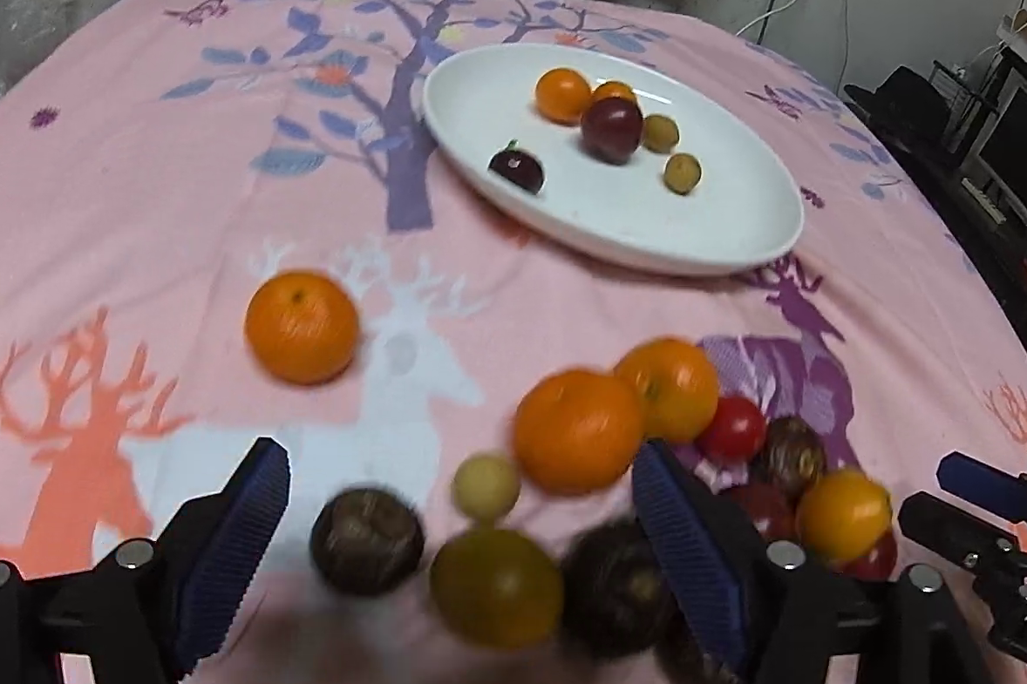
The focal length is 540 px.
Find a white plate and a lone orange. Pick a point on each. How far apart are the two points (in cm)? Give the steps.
White plate: pixel (729, 224), depth: about 31.0 cm
Lone orange: pixel (302, 328), depth: about 18.5 cm
Offset across the image: about 23.6 cm
Depth offset = 31.0 - 18.5 = 12.5 cm
Straight-line distance = sqrt(offset across the image^2 + depth offset^2) = sqrt(23.6^2 + 12.5^2) = 26.7 cm
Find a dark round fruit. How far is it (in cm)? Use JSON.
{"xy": [367, 542], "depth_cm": 14.7}
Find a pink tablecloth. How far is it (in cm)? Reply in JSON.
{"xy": [101, 224], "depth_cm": 22.9}
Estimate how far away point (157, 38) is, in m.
0.372
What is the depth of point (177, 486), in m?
0.160
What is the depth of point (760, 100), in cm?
48.5
